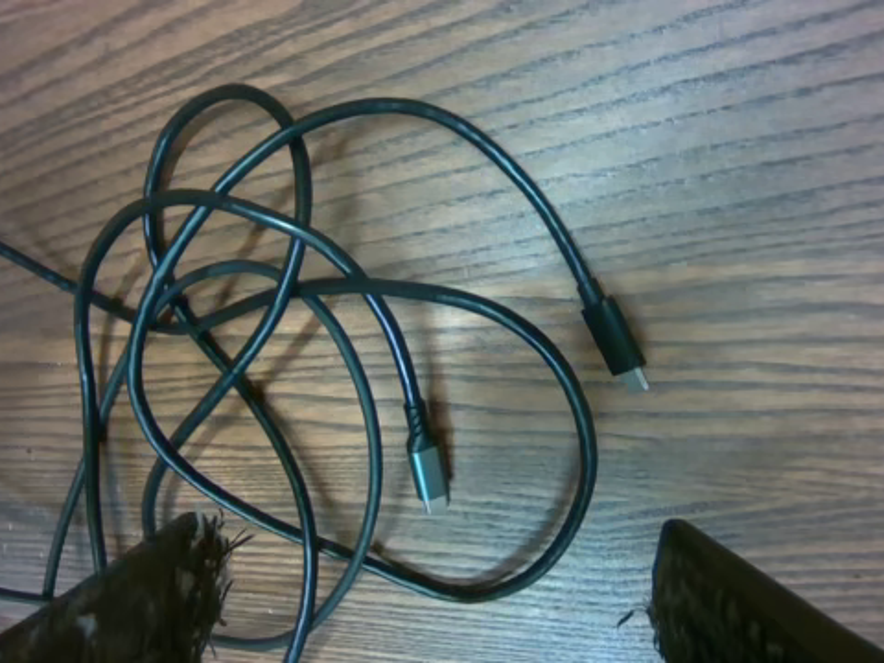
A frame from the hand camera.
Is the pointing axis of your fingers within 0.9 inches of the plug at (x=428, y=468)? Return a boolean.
False
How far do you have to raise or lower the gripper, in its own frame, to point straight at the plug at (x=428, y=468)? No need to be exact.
Down by 2 inches.
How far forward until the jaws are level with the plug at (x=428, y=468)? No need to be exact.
3 inches.
